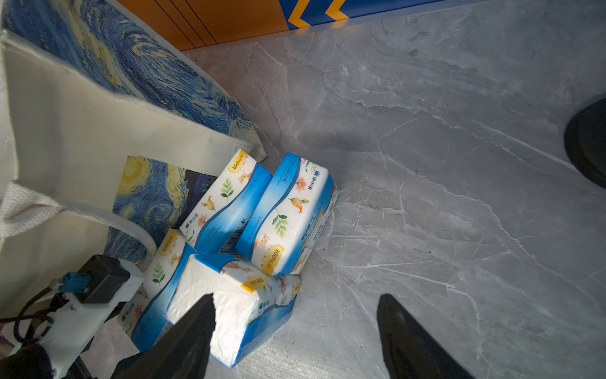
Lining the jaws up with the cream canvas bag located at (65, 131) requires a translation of 19 centimeters left and 5 centimeters up.
